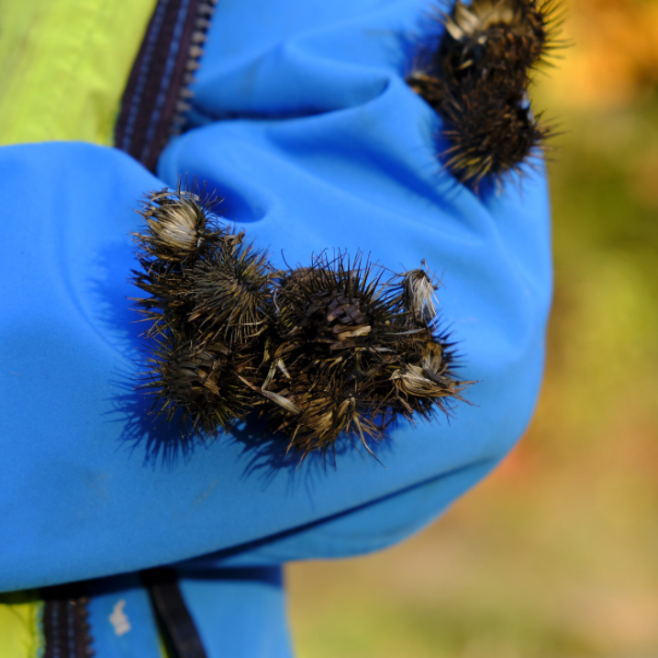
Straight-line distance, point (x=111, y=471) to the dried plant debris near (x=282, y=336)? Round it.
Answer:
It comes to 6 cm.
Where along the depth axis is point (x=111, y=471), counting from the camera? Round it.
Answer:
Its depth is about 27 cm.
What's the 3D distance point (x=105, y=395) to point (x=123, y=552)? Round it.
Answer:
Estimated: 4 cm.
